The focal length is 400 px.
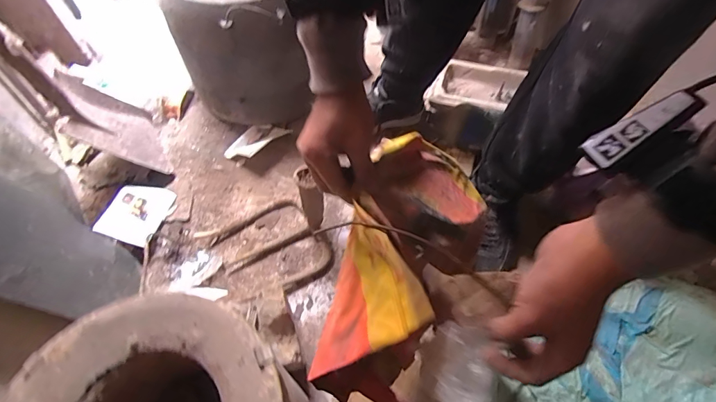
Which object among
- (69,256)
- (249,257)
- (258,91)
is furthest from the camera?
(258,91)

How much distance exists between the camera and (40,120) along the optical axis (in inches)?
37.59

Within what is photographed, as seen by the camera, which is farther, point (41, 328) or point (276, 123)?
point (276, 123)

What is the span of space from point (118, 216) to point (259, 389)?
25.60 inches

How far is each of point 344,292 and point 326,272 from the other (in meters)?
0.314

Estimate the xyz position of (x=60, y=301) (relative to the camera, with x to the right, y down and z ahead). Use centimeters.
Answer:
(-41.6, 14.0, 55.5)

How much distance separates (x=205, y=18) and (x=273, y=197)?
388mm

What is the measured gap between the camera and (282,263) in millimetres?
809

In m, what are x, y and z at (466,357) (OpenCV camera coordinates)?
(0.104, 0.150, 0.381)

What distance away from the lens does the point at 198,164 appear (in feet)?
3.164

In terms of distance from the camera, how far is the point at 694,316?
1.849 ft

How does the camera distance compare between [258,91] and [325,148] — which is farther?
[258,91]

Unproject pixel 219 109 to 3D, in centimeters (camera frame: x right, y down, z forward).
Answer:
(-34.1, -22.5, 97.7)

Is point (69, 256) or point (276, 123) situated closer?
point (69, 256)

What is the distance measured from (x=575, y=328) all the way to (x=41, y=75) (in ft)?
3.073

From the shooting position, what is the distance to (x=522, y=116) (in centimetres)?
61.4

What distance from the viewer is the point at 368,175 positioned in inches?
17.48

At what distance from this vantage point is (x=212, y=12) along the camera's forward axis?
783 mm

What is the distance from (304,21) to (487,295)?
0.305 m

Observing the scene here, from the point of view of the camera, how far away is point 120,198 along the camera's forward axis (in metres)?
0.829

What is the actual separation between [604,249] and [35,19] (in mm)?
1339

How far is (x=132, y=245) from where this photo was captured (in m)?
0.809

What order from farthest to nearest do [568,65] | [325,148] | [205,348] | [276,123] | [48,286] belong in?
[276,123] → [48,286] → [568,65] → [325,148] → [205,348]
